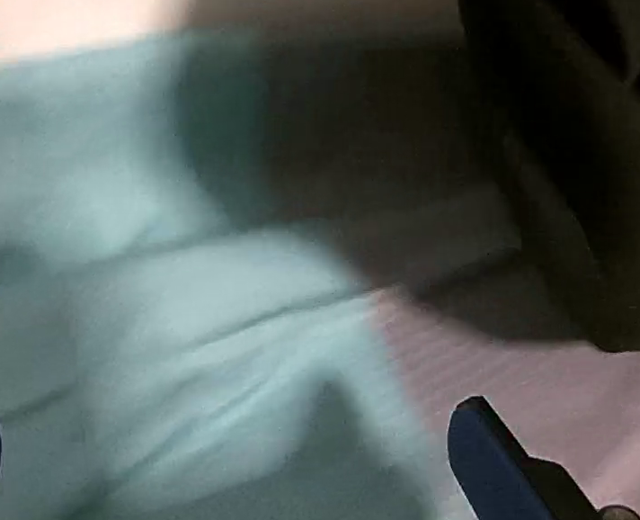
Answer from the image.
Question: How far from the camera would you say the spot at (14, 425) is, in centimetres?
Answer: approximately 11.8 cm

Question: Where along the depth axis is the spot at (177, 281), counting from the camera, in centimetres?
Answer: approximately 16.6 cm

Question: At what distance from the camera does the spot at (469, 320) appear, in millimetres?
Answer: approximately 170 mm

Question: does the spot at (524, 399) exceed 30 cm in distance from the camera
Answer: no

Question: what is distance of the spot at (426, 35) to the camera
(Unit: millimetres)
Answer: approximately 231 mm

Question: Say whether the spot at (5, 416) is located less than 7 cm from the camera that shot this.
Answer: no

